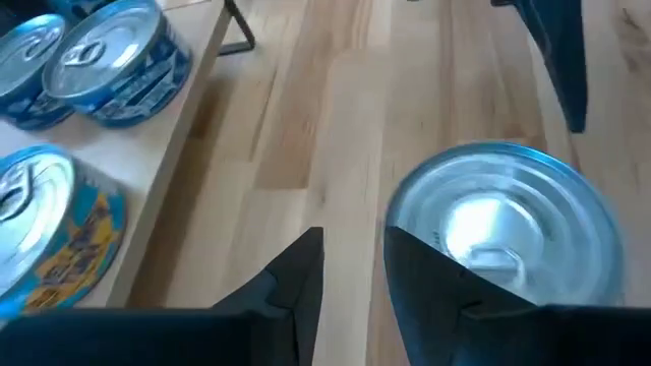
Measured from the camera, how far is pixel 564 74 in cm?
12.9

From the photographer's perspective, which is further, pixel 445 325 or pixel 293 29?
pixel 293 29

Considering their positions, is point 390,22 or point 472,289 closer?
point 472,289

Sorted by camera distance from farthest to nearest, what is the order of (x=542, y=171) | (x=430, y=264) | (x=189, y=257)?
(x=189, y=257) > (x=542, y=171) > (x=430, y=264)

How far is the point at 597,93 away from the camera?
0.583 ft

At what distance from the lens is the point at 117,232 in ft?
0.55

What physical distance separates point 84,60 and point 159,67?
0.05 m

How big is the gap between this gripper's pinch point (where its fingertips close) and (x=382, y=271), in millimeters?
67

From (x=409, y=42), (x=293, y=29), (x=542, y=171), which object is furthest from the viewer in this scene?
(x=293, y=29)

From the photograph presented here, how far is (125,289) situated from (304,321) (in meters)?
0.14

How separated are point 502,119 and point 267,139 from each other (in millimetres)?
151

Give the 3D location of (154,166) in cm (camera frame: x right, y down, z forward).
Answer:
(-10.0, -1.1, 18.9)

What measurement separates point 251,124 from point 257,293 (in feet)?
0.65

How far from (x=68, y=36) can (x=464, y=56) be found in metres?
0.27

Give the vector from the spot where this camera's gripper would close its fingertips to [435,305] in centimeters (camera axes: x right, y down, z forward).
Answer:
(1.2, 0.6, -4.1)

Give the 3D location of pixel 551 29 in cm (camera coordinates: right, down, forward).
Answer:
(8.7, -6.1, 12.7)

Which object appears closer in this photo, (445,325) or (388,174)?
(445,325)

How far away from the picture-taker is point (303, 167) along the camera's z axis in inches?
8.39

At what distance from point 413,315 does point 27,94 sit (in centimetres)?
27.6

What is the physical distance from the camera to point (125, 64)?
7.26 inches

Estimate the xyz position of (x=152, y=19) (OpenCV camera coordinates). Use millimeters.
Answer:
(-107, -101, 199)

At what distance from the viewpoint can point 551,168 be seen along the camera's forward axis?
0.443 feet

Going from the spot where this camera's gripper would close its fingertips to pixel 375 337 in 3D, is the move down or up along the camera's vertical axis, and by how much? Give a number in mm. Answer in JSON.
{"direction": "down", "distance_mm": 53}

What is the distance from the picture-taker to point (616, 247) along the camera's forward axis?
119 mm

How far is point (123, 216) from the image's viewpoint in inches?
6.81

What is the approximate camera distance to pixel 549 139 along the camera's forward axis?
0.17m

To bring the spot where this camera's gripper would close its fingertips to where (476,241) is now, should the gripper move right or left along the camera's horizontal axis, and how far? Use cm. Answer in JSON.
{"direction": "right", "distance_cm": 5.2}
